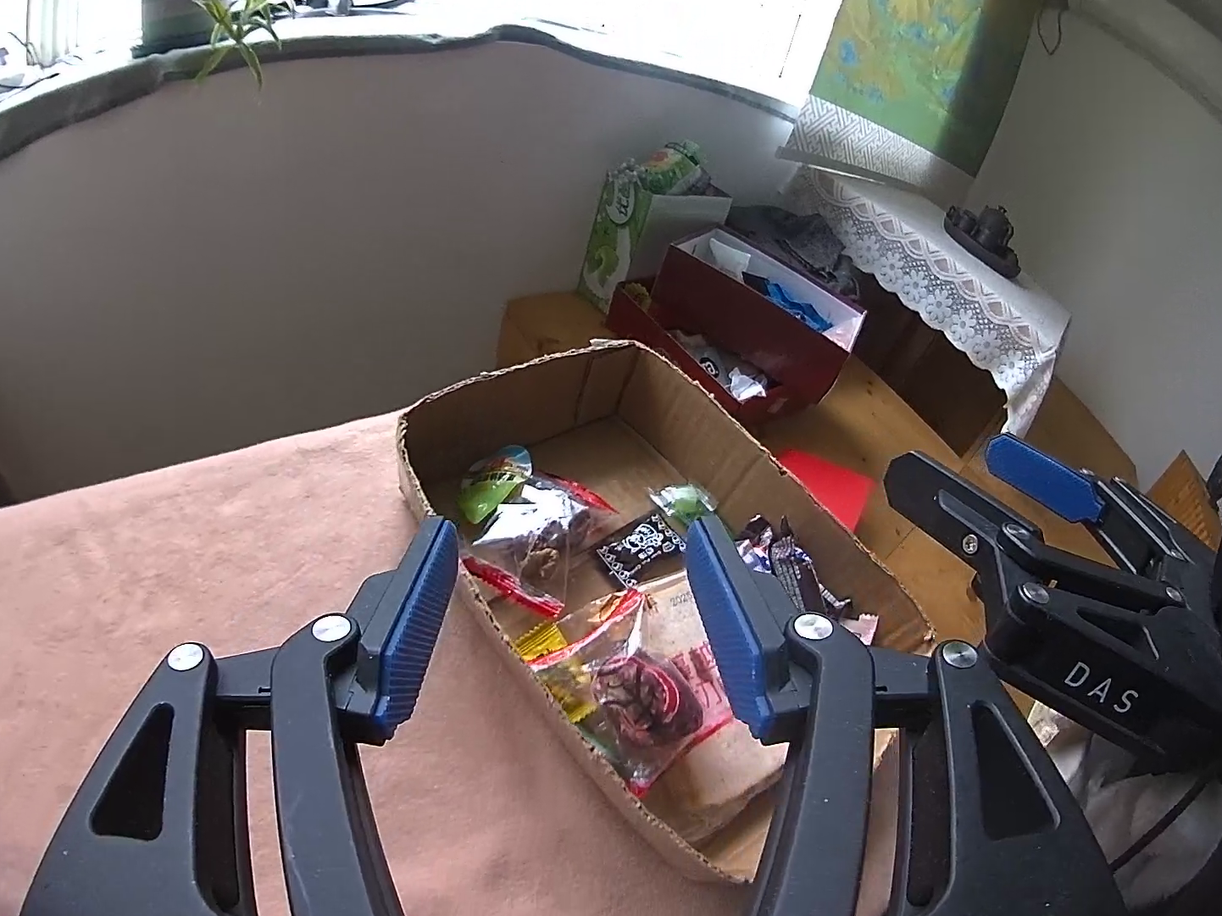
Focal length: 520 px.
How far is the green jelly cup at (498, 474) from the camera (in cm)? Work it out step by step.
Real size ≈ 5.0 cm
Edges: (459, 512), (526, 449)
Apparent size = √((526 - 459)² + (512 - 449)²) = 92 px
Depth = focal length · real size / apparent size = 520 · 5.0 / 92 = 28.3 cm
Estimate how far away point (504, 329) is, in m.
0.916
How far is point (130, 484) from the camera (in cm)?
22.8
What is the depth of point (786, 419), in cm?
79.7
